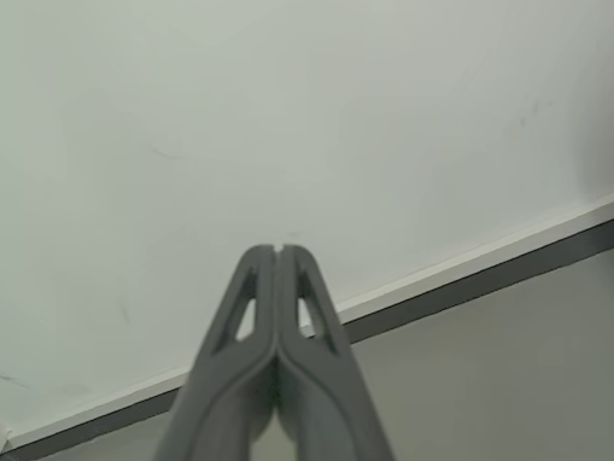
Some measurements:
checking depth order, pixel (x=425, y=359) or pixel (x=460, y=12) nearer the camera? pixel (x=460, y=12)
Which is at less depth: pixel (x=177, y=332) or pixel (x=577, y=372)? pixel (x=577, y=372)
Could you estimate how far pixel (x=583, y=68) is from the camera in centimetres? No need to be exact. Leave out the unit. 59
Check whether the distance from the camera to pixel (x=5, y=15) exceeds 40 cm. yep
